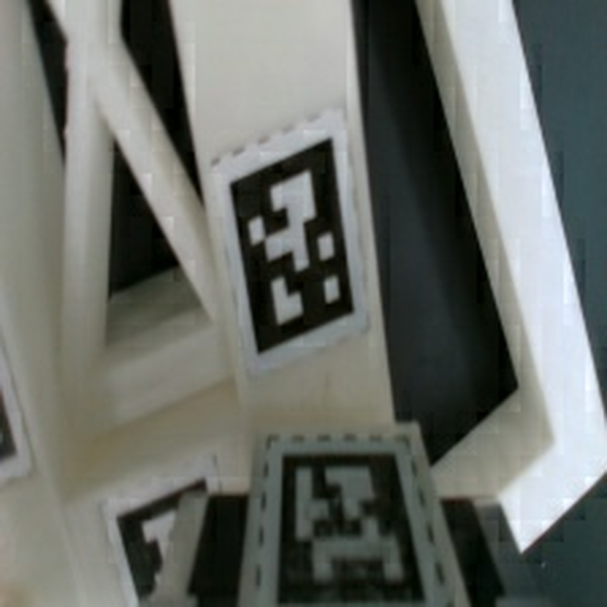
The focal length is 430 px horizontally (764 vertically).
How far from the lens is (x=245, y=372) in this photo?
0.282 feet

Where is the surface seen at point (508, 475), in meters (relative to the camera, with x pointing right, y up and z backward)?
(0.081, -0.040, -0.174)

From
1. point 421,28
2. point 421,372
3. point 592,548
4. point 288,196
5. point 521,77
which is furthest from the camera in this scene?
point 592,548

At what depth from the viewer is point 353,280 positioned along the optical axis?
0.083m

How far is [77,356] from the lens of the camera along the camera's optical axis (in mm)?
93

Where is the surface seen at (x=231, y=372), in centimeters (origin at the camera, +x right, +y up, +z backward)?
(-1.7, -0.9, -9.4)

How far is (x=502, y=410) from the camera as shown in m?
0.195

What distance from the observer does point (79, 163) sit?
8.7 centimetres

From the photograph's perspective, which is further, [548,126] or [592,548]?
[592,548]

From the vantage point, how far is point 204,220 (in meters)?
0.097

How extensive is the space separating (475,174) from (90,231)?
127mm

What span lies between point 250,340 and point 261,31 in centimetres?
3.3

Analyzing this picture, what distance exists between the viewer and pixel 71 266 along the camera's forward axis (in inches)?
3.56

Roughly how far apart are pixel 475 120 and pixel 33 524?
0.458ft

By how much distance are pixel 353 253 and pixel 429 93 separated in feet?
0.351

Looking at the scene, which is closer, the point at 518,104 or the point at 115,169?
the point at 518,104

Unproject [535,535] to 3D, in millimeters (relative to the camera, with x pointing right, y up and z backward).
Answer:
(92, -54, -174)

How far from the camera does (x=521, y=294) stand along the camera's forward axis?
0.510 feet

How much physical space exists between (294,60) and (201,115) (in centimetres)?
1.8

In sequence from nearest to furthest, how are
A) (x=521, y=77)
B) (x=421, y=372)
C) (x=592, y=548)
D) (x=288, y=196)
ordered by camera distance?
1. (x=288, y=196)
2. (x=521, y=77)
3. (x=421, y=372)
4. (x=592, y=548)

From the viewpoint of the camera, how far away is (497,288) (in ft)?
0.569

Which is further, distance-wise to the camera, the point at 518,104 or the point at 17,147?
the point at 518,104

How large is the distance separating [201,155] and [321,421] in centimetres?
3.8
